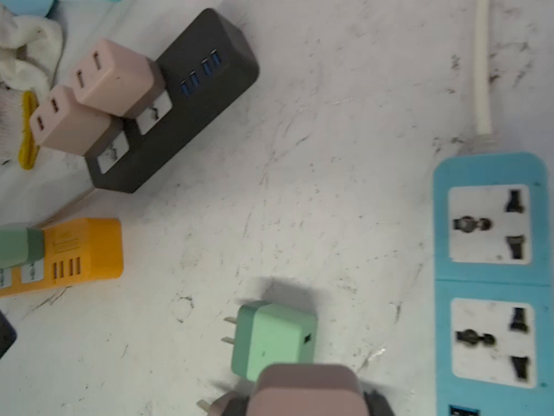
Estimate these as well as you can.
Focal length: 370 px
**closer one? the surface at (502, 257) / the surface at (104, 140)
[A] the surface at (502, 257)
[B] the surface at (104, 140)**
A

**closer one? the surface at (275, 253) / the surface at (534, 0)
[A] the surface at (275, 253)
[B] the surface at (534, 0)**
B

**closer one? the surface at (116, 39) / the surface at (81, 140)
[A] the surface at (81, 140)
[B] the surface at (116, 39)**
A

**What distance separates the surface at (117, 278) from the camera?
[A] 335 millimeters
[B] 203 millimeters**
A

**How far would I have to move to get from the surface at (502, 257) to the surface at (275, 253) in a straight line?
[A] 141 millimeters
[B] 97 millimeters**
A

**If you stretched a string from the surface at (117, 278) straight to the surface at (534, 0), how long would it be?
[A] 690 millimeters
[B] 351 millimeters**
B

